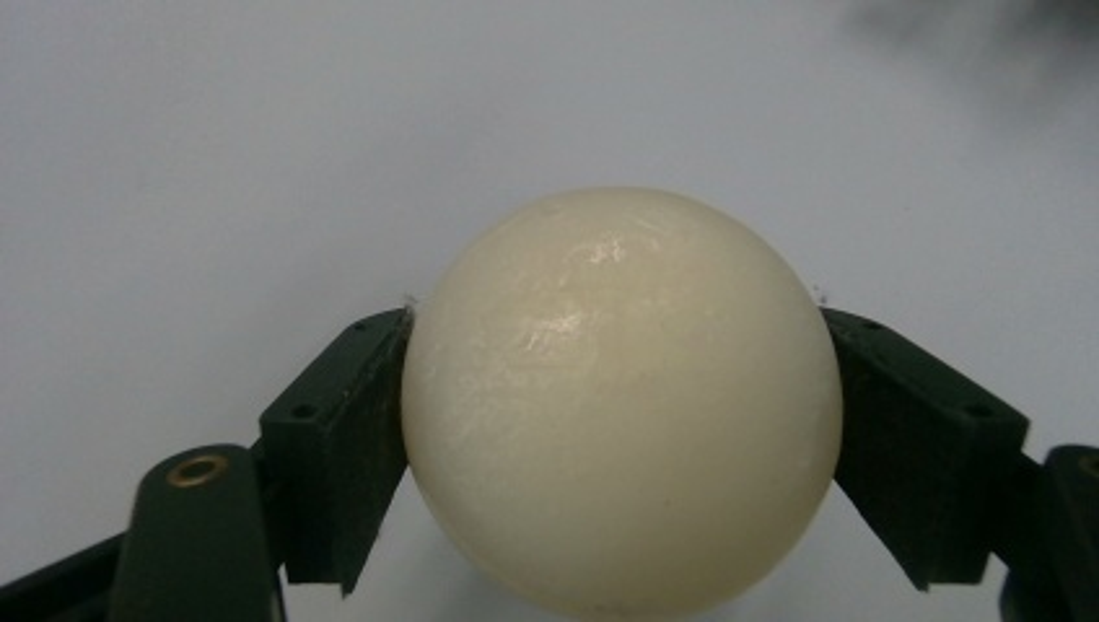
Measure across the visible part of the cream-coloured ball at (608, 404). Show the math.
Real span: about 6.2 cm
Edge pixels: (403, 404), (841, 404)
Span in the image = 841 - 403 = 438 px
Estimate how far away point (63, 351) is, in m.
0.167
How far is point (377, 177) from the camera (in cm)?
18.8
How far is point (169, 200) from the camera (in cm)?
18.7
